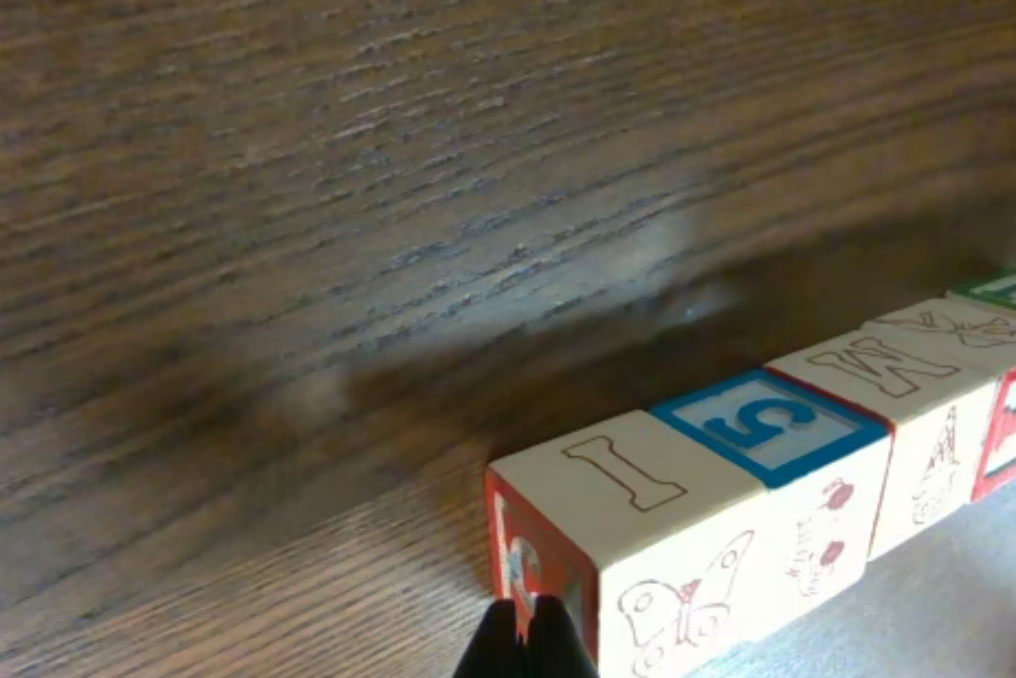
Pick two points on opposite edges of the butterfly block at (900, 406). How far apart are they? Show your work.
Physical span ≈ 3.9 cm
Endpoints: (860, 331), (954, 509)
Apparent span = √((954 - 860)² + (509 - 331)²) = 201 px
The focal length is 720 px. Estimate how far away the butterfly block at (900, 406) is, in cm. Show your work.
Distance = focal length · physical span / apparent span = 720 · 3.9 / 201 = 14.0 cm
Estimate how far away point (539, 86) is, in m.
0.094
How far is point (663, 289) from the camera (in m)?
0.119
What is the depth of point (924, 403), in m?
0.122
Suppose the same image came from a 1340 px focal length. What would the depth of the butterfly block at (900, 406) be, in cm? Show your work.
Distance = focal length · physical span / apparent span = 1340 · 3.9 / 201 = 26.0 cm
